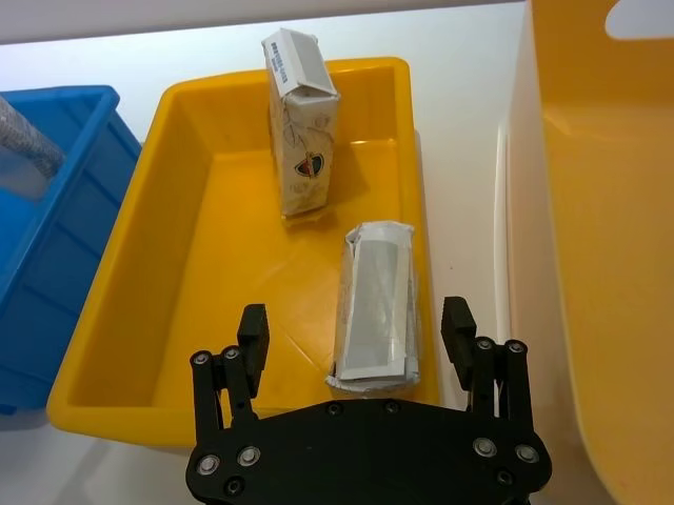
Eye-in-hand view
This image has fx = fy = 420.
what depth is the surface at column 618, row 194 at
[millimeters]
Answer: 282 mm
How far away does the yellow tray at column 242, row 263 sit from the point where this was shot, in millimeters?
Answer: 293 mm
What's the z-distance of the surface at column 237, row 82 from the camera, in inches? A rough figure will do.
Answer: 12 in
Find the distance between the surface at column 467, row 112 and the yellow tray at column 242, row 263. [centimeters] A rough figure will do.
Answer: 22 cm
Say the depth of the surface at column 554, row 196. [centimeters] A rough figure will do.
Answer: 29 cm
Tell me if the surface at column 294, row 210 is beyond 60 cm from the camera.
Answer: no
